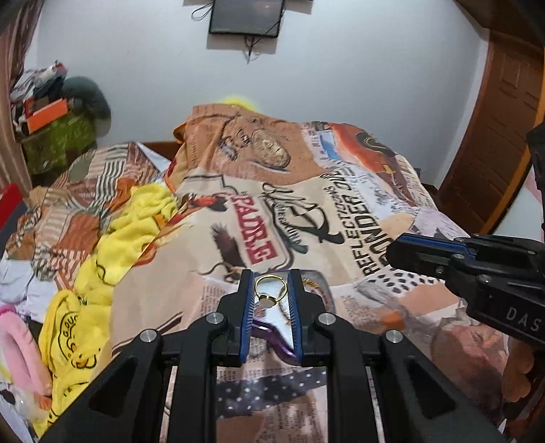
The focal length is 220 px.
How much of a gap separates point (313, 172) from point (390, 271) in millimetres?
417

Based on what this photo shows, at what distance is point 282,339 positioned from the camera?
172mm

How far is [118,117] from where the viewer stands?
44.78 inches

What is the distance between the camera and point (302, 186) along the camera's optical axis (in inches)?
19.45

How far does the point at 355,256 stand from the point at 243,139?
1.346ft

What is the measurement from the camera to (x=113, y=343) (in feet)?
0.625

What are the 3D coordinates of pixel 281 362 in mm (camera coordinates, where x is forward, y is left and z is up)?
(179, -9, -134)

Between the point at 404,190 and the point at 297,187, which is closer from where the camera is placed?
the point at 297,187

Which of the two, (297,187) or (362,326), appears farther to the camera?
(297,187)

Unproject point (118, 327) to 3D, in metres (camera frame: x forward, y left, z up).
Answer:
(0.202, 0.193, -0.133)

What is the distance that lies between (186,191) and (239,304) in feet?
1.260

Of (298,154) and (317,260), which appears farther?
(298,154)

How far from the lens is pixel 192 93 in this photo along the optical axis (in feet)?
3.816

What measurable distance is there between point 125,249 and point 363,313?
363 mm

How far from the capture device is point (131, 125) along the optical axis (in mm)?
1202

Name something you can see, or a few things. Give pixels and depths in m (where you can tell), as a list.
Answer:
- wooden door (501,141)
- gold ring (270,292)
- printed bedspread (343,213): 0.366 m
- purple heart-shaped jewelry tin (277,340): 0.177 m

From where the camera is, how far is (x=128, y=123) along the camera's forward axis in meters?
1.187

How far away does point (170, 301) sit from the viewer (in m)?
0.209
